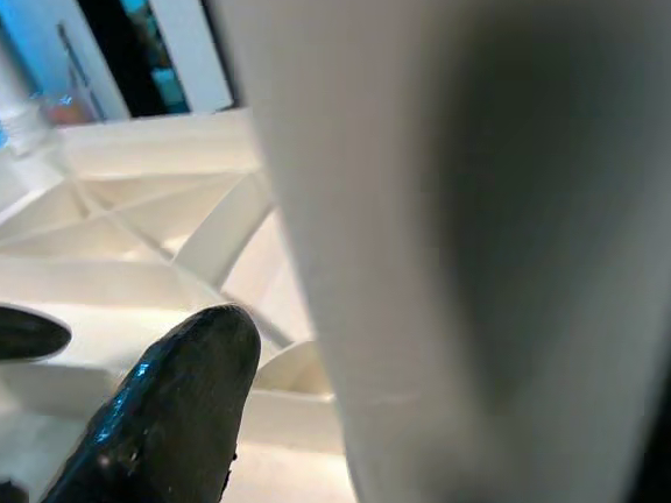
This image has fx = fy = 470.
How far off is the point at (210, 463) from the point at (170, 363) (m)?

0.016 metres.

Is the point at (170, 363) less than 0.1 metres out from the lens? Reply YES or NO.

YES.

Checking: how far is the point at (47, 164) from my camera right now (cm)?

38.6 centimetres.

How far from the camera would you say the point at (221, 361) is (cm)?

8.0 centimetres.

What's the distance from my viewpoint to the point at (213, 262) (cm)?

28.6 centimetres.

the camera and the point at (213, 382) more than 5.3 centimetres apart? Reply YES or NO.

YES.

